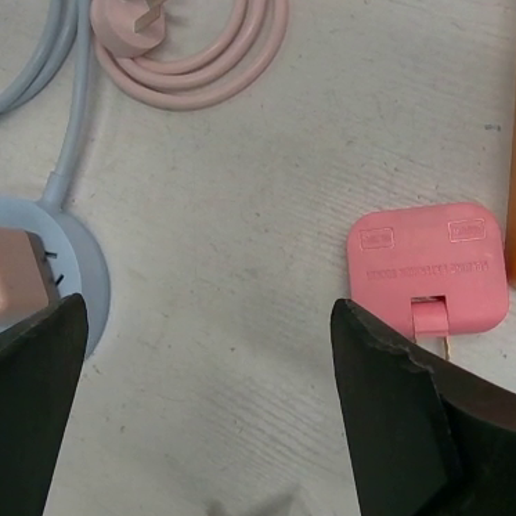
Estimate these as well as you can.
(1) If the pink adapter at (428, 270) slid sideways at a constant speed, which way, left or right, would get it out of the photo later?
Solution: left
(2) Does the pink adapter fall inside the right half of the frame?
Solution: yes
